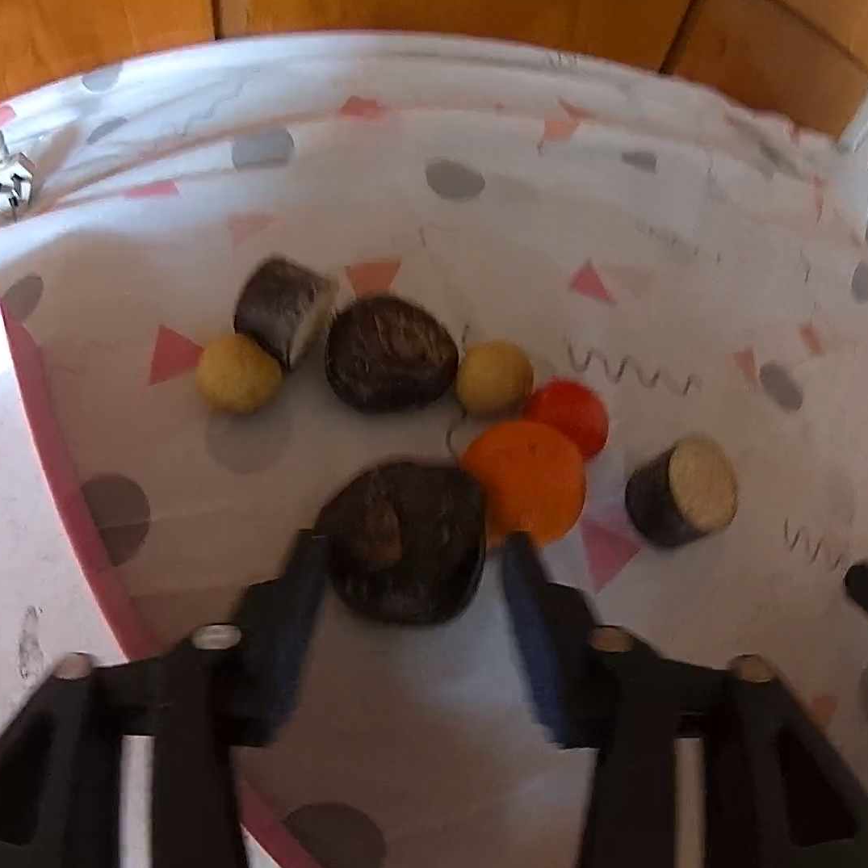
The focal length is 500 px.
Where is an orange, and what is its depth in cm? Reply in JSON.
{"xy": [529, 471], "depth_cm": 13.3}
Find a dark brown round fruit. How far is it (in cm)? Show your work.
Position in the image: (390, 358)
Endpoints: (325, 353), (458, 353)
Size in pixels = 458 - 325 = 133 px
Real size ≈ 4.4 cm
Distance from the camera = focal length * real size / size in pixels = 500 * 4.4 / 133 = 16.5 cm
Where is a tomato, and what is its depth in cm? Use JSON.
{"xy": [565, 405], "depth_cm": 15.8}
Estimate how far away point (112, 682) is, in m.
0.064
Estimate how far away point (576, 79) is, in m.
0.313
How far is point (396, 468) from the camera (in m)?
0.123
